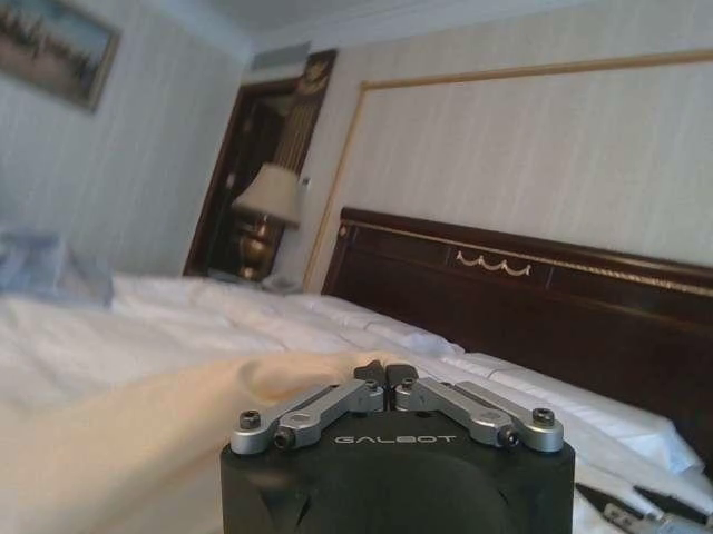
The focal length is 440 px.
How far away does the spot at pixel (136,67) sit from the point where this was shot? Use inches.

124.0in

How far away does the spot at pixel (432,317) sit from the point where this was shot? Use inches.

80.4in

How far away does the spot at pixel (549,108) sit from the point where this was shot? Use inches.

75.4in

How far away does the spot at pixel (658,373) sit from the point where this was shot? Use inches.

56.9in

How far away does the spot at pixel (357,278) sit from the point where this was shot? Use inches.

93.8in

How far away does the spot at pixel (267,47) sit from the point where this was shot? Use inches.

139.3in

